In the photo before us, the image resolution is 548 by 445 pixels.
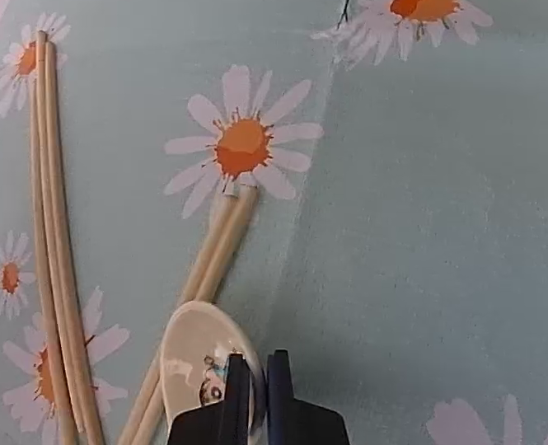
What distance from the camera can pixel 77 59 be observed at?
210 mm

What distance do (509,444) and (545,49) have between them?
10.5 centimetres

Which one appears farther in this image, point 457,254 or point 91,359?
point 91,359

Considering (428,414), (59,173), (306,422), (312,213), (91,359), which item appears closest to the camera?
(306,422)

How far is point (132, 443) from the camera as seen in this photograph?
0.146 m

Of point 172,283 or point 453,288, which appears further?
point 172,283

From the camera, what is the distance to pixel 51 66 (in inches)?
8.45

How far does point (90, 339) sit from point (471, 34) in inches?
6.24

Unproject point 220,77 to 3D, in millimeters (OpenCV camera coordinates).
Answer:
(-18, -50, 169)

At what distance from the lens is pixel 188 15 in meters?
0.185

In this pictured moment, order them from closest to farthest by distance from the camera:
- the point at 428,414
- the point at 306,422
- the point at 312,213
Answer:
the point at 306,422 < the point at 428,414 < the point at 312,213

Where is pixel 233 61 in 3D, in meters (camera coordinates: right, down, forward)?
(-0.014, -0.056, 0.168)

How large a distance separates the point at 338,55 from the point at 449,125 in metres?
0.043

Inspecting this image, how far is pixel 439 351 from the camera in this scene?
0.117m

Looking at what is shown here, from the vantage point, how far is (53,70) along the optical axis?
0.215m

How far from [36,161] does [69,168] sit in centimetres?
2.4

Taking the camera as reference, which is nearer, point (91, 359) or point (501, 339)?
point (501, 339)

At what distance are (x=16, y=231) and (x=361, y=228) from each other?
148 millimetres

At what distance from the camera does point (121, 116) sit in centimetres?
18.6

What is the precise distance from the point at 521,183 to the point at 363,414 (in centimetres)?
7.1

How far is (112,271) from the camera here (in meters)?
0.168

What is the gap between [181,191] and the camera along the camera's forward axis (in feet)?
0.535

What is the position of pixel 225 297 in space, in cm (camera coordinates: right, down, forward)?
(-1.4, 2.2, 14.7)
